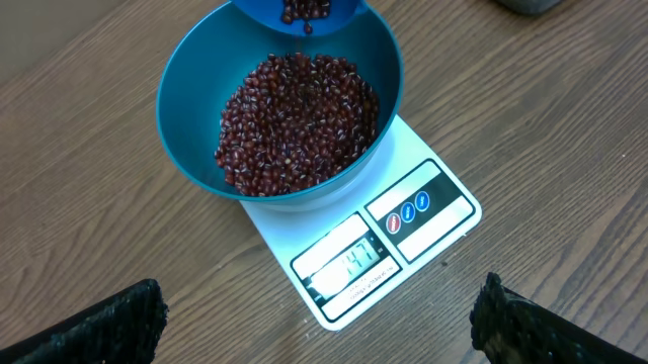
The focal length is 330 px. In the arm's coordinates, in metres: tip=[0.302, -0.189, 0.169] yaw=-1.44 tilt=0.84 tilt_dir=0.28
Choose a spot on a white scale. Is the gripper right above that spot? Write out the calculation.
White scale: at (351, 244)
Going straight down, the gripper lands at: (358, 307)
Offset right in the picture: about -0.004 m
Offset up in the picture: about 0.046 m
Picture right, in the arm's axes = (cos(yaw), sin(yaw)) = (cos(-1.44), sin(-1.44)) = (0.130, -0.991)
Picture up, in the arm's axes = (-sin(yaw), cos(yaw)) = (0.991, 0.130)
Move = offset right * picture right + offset up * picture up = -0.004 * (0.130, -0.991) + 0.046 * (0.991, 0.130) = (0.045, 0.010) m
New position = tip + move = (0.302, -0.189) + (0.045, 0.010) = (0.347, -0.179) m
Distance to move = sqrt(0.045^2 + 0.010^2) = 0.046 m
Lined up (within 0.02 m)? 0.046 >= 0.02, so no
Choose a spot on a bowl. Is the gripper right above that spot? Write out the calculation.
Bowl: at (228, 43)
Going straight down, the gripper lands at: (358, 307)
Offset right in the picture: about -0.094 m
Offset up in the picture: about 0.196 m
Picture right, in the arm's axes = (cos(yaw), sin(yaw)) = (cos(-1.44), sin(-1.44)) = (0.130, -0.991)
Picture up, in the arm's axes = (-sin(yaw), cos(yaw)) = (0.991, 0.130)
Move = offset right * picture right + offset up * picture up = -0.094 * (0.130, -0.991) + 0.196 * (0.991, 0.130) = (0.182, 0.119) m
New position = tip + move = (0.302, -0.189) + (0.182, 0.119) = (0.484, -0.070) m
Distance to move = sqrt(0.182^2 + 0.119^2) = 0.217 m
Lined up (within 0.02 m)? 0.217 >= 0.02, so no
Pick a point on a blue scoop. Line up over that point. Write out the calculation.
Blue scoop: at (268, 16)
Going straight down, the gripper lands at: (358, 307)
Offset right in the picture: about -0.058 m
Offset up in the picture: about 0.208 m
Picture right, in the arm's axes = (cos(yaw), sin(yaw)) = (cos(-1.44), sin(-1.44)) = (0.130, -0.991)
Picture up, in the arm's axes = (-sin(yaw), cos(yaw)) = (0.991, 0.130)
Move = offset right * picture right + offset up * picture up = -0.058 * (0.130, -0.991) + 0.208 * (0.991, 0.130) = (0.199, 0.085) m
New position = tip + move = (0.302, -0.189) + (0.199, 0.085) = (0.501, -0.104) m
Distance to move = sqrt(0.199^2 + 0.085^2) = 0.216 m
Already lined up (within 0.02 m)? 0.216 >= 0.02, so no
